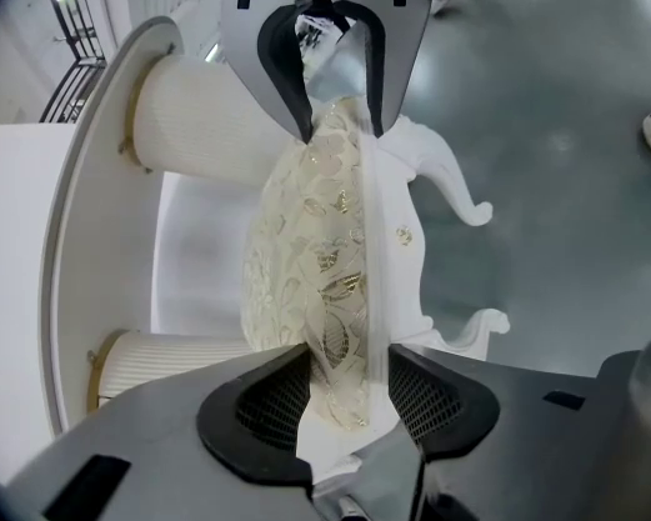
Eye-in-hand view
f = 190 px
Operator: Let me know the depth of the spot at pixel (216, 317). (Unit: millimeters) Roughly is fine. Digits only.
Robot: 668
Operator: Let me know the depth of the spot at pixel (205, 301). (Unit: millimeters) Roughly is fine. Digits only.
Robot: 652
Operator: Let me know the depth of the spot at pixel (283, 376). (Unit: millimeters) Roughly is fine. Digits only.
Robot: 71
